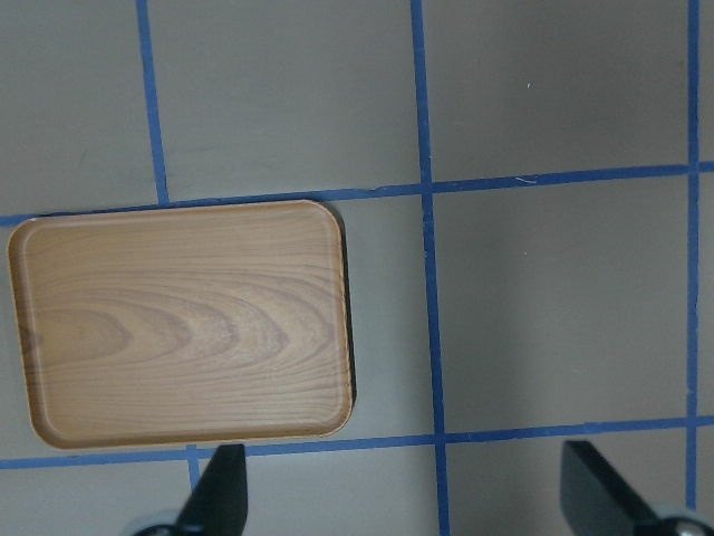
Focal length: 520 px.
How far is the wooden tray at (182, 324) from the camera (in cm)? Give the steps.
True size ≈ 31.2 cm
Edge pixels: (20, 336), (346, 315)
Apparent size = √((346 - 20)² + (336 - 315)²) = 327 px
Depth = focal length × true size / apparent size = 520 × 31.2 / 327 = 49.6 cm
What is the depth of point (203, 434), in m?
0.506
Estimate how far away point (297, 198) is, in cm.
47.9
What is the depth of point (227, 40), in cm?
46.4
